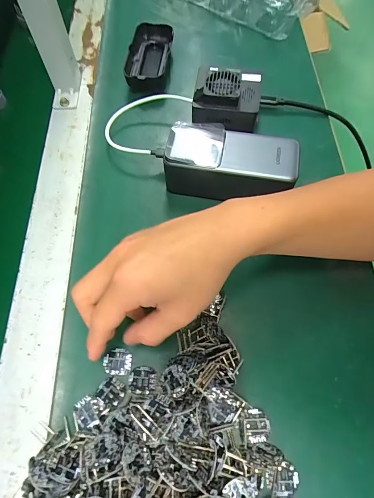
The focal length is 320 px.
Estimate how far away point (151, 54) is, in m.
0.417
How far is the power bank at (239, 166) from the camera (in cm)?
33.2
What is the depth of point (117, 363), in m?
0.278
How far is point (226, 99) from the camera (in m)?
0.361
